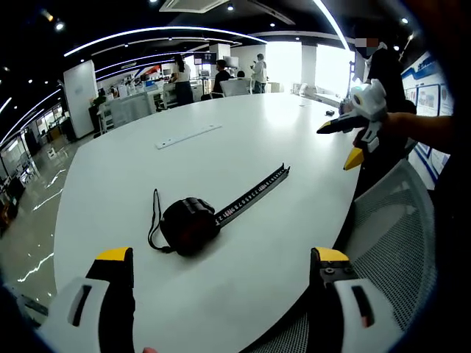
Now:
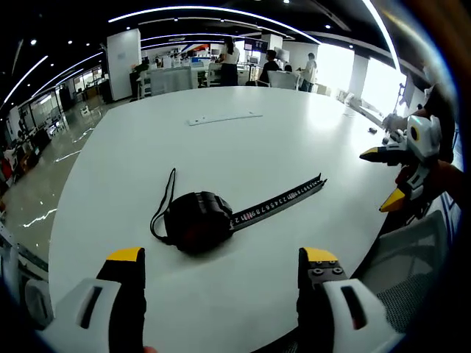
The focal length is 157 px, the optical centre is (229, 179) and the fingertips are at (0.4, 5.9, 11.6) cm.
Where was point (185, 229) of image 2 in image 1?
[180, 232]
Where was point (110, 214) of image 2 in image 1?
[108, 240]
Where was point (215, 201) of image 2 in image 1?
[199, 203]
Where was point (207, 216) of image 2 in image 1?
[195, 215]
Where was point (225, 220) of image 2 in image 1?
[211, 217]
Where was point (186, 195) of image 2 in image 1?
[174, 203]
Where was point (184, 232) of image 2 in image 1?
[179, 234]
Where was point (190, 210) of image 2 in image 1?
[181, 214]
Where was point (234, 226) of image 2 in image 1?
[220, 223]
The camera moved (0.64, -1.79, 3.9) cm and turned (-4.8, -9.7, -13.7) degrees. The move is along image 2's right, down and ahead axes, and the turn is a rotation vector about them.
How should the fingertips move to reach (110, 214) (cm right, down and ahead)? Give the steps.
In image 1: (108, 240)
Lens distortion: too large to triangulate
Depth ≈ 23.4 cm
Right of the camera ≈ -22.9 cm
Down from the camera ≈ 6.8 cm
From the fingertips = (right, down, depth) - fingertips = (-22.9, 6.8, 23.4) - (0.4, 5.9, 11.6) = (-23.3, 0.9, 11.8) cm
Is that point where the fingertips would close? no
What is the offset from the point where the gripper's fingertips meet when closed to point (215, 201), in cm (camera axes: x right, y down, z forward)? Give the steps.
In image 1: (199, 203)
Lens distortion: small
Corrected for the turn = (199, 203) rotated by (4.8, 9.7, 13.7) degrees = (223, 185)
Parallax in y = 185 - 201 = -16 px
Pixels from centre = 185 - 179 = 6 px
Depth = (focal length · move down - pixels from centre · move ahead) / parallax = (157 · (-1.79) - 6 · 3.9) / (-16) = (-281.03 - 23.4) / (-16) = -304.43 / (-16) = 19.0 cm
Right of the camera = (x - centre x) · depth / focal length = (215 - 229) · 19.0 / 157 = -1.7 cm
Down from the camera = (y - centre y) · depth / focal length = (201 - 179) · 19.0 / 157 = 2.7 cm
From the fingertips = (right, down, depth) - fingertips = (-1.7, 2.7, 19.0) - (0.4, 5.9, 11.6) = (-2.1, -3.2, 7.4) cm
Is that point where the fingertips would close? no
